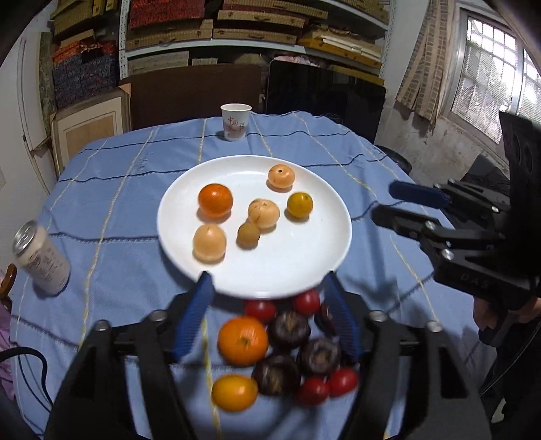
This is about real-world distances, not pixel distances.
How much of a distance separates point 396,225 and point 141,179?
0.403 meters

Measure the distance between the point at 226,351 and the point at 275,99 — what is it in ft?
4.384

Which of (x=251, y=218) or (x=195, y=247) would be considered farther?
(x=251, y=218)

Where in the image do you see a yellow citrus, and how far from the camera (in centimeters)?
[234,392], 11.9 centimeters

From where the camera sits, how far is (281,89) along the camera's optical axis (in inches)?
43.32

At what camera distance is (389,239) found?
0.962 ft

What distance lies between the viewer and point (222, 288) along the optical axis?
182mm

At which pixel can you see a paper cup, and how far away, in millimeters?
(235, 121), 435 millimeters

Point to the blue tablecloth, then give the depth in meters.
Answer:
(111,189), 0.309 meters

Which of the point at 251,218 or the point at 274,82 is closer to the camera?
the point at 251,218

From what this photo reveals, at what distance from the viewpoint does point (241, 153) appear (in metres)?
0.437

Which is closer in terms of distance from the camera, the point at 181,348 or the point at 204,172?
the point at 181,348

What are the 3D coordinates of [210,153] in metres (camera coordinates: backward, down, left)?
(-0.424, -0.151, 0.125)

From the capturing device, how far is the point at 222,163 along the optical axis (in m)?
0.335

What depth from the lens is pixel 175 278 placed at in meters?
0.220

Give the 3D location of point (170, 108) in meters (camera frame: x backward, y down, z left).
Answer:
(-1.026, -0.697, 0.589)

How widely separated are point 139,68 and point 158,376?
4.793 feet

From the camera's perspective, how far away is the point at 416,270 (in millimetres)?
261

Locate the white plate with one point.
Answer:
[304,257]

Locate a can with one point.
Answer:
(40, 259)

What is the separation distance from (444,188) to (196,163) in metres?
0.403

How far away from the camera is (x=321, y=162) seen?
0.448 metres
